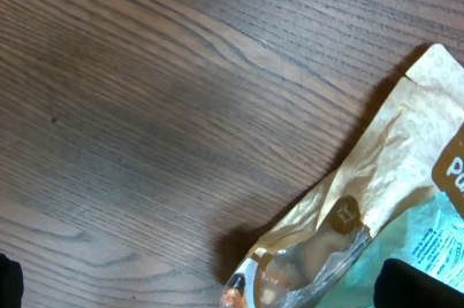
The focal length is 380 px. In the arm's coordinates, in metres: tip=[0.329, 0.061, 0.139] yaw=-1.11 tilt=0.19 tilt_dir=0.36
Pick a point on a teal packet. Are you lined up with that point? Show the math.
Teal packet: pixel (427, 239)
Going straight down, the gripper lands at: (188, 136)
Error right in the picture ≈ 0.128 m
Error up in the picture ≈ -0.043 m
Picture right, in the arm's axes = (cos(yaw), sin(yaw)) = (cos(-1.11), sin(-1.11)) = (0.445, -0.896)
Picture up, in the arm's axes = (-sin(yaw), cos(yaw)) = (0.896, 0.445)
Move = error right × picture right + error up × picture up = 0.128 × (0.445, -0.896) + (-0.043) × (0.896, 0.445) = (0.018, -0.134) m
New position = tip + move = (0.329, 0.061) + (0.018, -0.134) = (0.347, -0.073) m
Length of the move = √(0.018² + (-0.134)²) = 0.135 m
Lined up (within 0.02 m)? 0.135 ≥ 0.02, so no
